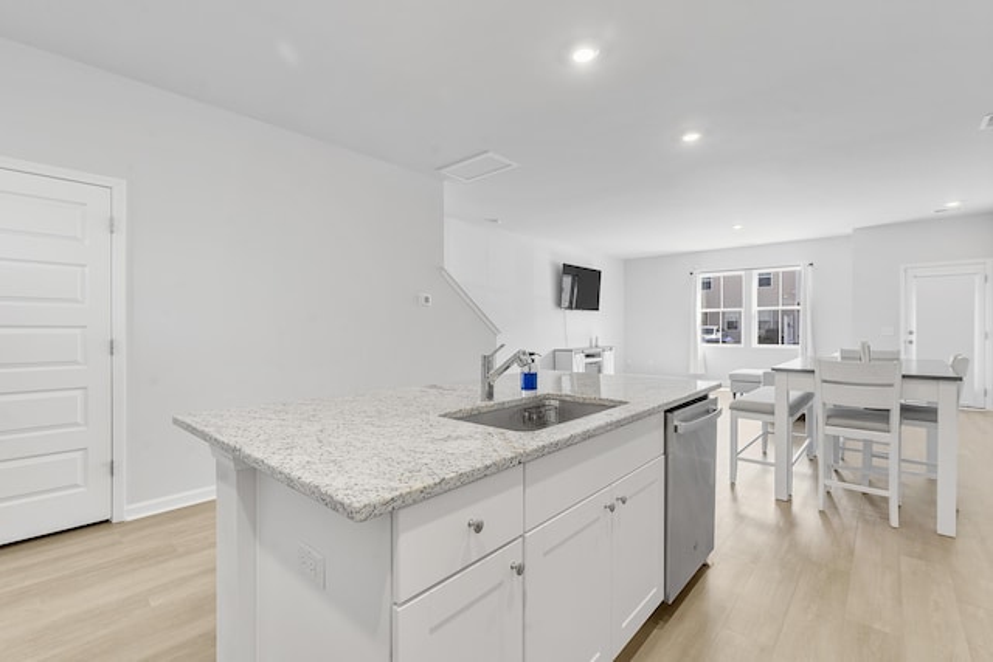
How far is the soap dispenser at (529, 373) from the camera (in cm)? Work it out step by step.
Edges: (529, 351), (529, 393)
True size: about 18.6 cm
Size in the image = 393 - 351 = 42 px
Focal length: about 470 px
Depth = focal length * true size / size in the image = 470 * 18.6 / 42 = 208.1 cm
